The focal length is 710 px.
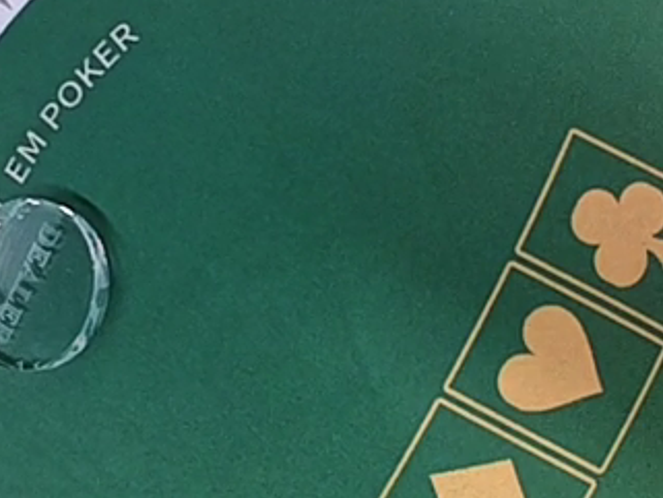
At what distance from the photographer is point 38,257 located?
226 mm

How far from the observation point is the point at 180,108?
0.754ft

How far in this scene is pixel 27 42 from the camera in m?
0.247

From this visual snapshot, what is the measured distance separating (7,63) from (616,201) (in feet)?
0.736

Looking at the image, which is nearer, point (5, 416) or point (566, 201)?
point (566, 201)

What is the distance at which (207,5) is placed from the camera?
9.21 inches

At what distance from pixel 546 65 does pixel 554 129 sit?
0.069ft

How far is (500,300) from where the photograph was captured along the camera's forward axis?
20.3 centimetres

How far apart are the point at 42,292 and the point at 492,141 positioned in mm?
156

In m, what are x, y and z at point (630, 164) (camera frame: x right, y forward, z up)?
(0.092, 0.201, 0.025)

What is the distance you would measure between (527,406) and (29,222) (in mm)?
174

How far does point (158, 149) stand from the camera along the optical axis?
0.229 metres

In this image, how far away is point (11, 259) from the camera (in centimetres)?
22.8

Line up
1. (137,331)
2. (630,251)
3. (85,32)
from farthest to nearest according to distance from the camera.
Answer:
(85,32) → (137,331) → (630,251)

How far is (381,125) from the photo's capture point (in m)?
0.217

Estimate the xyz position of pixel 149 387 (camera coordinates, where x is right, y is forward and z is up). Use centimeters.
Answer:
(-5.8, 21.8, -4.5)

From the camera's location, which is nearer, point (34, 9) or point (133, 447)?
point (133, 447)

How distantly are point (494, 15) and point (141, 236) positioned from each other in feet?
0.447

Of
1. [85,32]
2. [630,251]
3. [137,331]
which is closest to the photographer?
[630,251]

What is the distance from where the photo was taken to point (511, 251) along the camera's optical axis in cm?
20.4

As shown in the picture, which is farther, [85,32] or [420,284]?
[85,32]

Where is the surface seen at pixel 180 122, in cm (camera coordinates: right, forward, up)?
(-5.0, 22.9, 4.2)

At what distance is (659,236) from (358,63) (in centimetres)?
10.8
